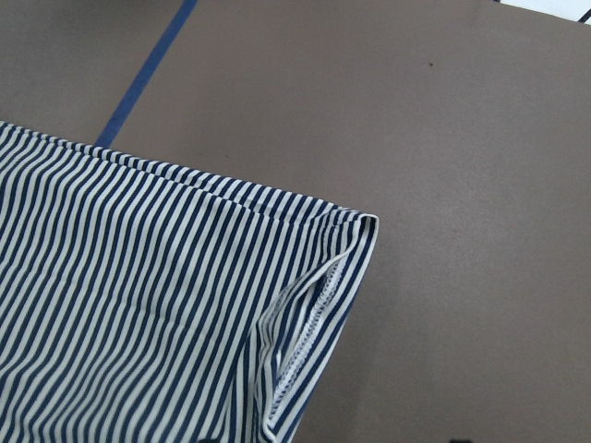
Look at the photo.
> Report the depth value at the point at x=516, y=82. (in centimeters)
29.7cm
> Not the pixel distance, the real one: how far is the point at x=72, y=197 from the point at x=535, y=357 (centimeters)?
26.8cm
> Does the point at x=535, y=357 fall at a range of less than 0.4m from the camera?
yes
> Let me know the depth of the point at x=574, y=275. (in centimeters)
24.1cm
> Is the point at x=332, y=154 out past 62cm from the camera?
no
